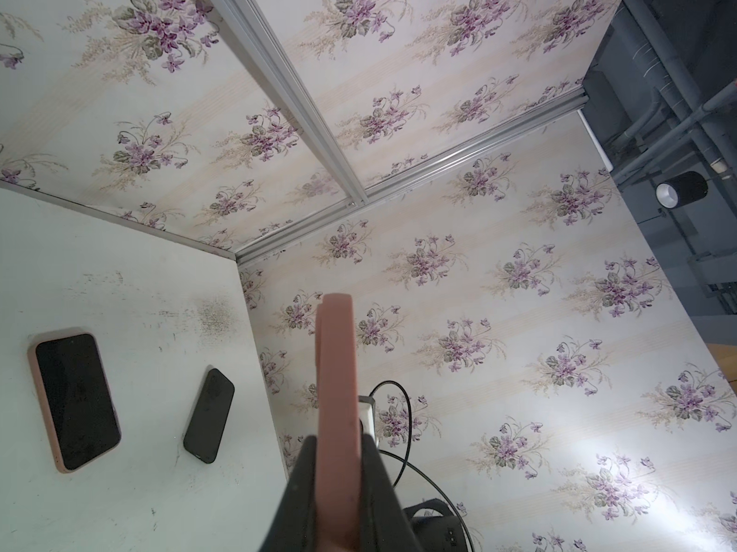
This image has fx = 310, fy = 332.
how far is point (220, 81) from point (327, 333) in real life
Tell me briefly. Looks like 19.0 in.
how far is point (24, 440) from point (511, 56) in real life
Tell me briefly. Looks like 35.5 in.
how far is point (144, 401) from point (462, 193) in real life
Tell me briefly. Looks like 31.3 in.
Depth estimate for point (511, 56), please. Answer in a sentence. Its depth is about 24.2 in.
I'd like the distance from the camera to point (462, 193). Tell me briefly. Close to 33.0 in.
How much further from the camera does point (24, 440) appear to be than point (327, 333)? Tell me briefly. By about 8.5 in.
